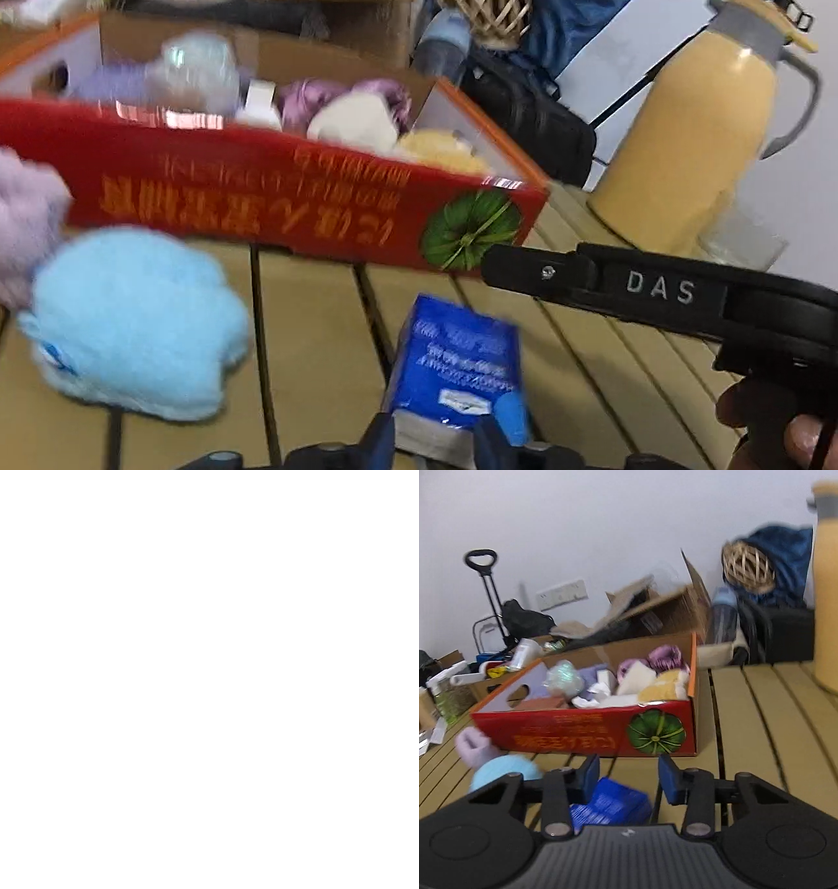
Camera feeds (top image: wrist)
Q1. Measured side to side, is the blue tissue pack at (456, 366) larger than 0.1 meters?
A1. No

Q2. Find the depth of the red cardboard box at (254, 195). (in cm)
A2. About 21.9 centimeters

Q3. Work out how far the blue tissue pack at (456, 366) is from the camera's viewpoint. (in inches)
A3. About 7.6 inches

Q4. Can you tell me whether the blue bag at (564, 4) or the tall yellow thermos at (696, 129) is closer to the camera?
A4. The tall yellow thermos

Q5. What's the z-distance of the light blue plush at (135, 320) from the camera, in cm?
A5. About 13.9 centimeters

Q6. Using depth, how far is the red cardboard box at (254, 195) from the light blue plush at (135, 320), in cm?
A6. About 9.9 centimeters

